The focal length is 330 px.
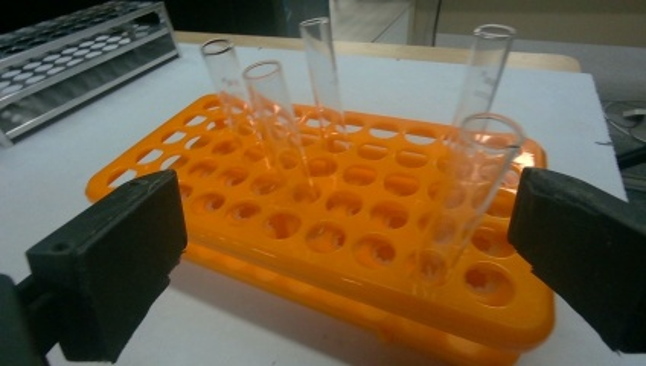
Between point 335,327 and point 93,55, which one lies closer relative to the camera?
point 335,327

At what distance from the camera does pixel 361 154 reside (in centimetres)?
19.4

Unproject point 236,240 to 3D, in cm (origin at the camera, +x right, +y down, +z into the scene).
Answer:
(-4.0, 2.7, 15.4)

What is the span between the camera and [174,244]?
0.270 feet

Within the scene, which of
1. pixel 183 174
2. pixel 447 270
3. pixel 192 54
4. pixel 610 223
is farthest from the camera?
pixel 192 54

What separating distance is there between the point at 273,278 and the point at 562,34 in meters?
1.594

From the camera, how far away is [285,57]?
44.3 centimetres

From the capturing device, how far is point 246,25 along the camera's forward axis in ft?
5.105

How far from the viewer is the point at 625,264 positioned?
60 millimetres

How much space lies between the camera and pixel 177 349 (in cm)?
16.5

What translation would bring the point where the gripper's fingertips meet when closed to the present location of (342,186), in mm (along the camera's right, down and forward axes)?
(1, -5, 57)

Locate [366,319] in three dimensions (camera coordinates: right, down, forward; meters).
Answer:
(0.019, 0.060, 0.144)

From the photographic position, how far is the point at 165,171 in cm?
8.2

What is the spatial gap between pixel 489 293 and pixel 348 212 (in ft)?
0.220

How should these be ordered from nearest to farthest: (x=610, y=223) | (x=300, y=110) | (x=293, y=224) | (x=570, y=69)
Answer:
1. (x=610, y=223)
2. (x=293, y=224)
3. (x=300, y=110)
4. (x=570, y=69)

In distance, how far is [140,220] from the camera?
0.069 meters

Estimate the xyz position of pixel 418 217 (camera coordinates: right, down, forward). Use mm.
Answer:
(44, 16, 151)

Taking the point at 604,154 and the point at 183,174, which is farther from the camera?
the point at 604,154

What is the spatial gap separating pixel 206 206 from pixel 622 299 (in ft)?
0.536

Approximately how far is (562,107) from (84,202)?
40.8cm

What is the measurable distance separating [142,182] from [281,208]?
88 millimetres

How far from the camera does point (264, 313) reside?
176 millimetres

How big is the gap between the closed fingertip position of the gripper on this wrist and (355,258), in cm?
3.6

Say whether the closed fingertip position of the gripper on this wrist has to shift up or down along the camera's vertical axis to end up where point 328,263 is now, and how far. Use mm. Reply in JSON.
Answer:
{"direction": "down", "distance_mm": 27}

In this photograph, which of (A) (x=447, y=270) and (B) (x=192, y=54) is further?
(B) (x=192, y=54)

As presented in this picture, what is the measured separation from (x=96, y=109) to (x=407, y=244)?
0.399 metres

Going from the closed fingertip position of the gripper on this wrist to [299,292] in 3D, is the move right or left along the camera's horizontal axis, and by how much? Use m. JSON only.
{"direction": "left", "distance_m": 0.020}
